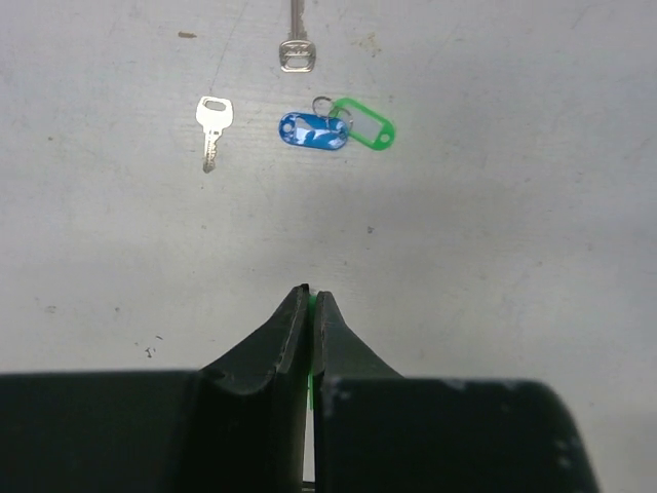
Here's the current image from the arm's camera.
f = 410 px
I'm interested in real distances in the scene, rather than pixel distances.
What distance is there between point 622,343 and point 518,129?
=> 19.0 centimetres.
Estimate the real-world distance between point 335,102 and point 627,146.
=> 21.2 centimetres.
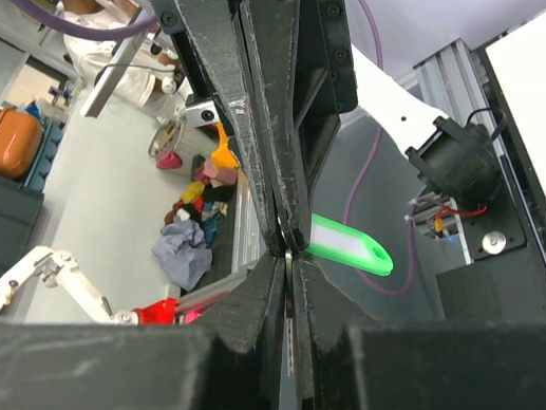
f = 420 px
What distance is there between point 416,42 and point 44,318?
=> 192.5 centimetres.
Estimate the real-world distance between point 222,303 and point 255,188.
=> 4.8 centimetres.
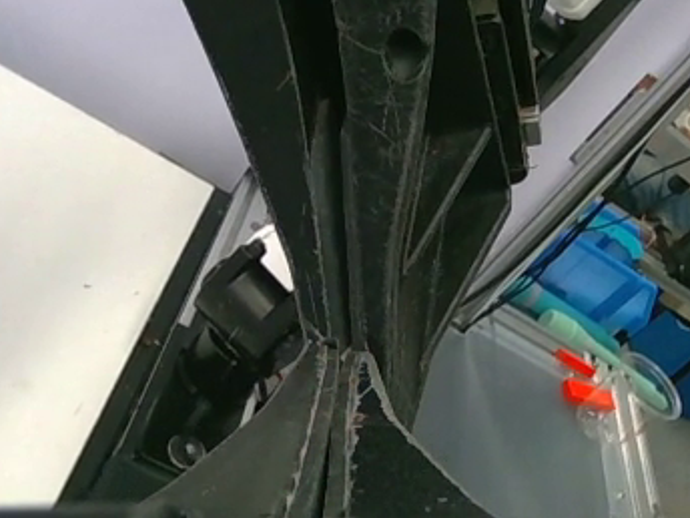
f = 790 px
What distance is there between point 658,207 and point 536,111?
=> 145.3 centimetres.
Estimate the real-world distance between point 293,456 and point 175,356.
=> 56.8 centimetres.
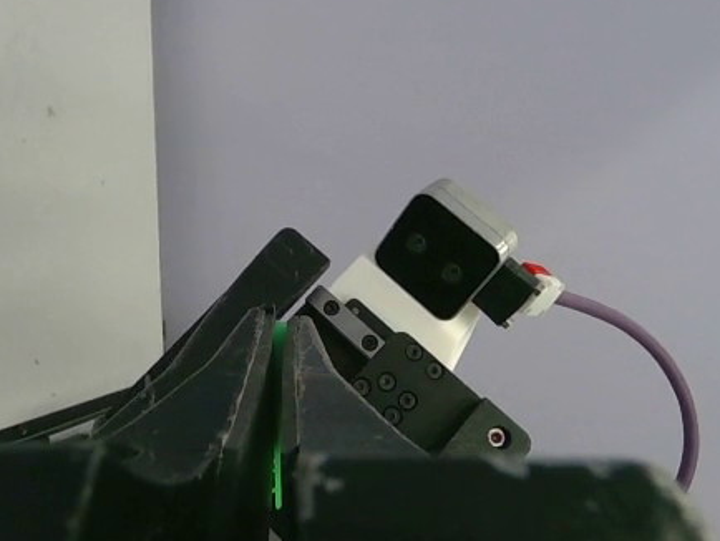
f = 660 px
What distance is there between point 50,382 and point 158,113?
=> 40.4 centimetres.
Estimate the real-world distance between point 541,55 and point 292,302.
=> 57.9 centimetres.
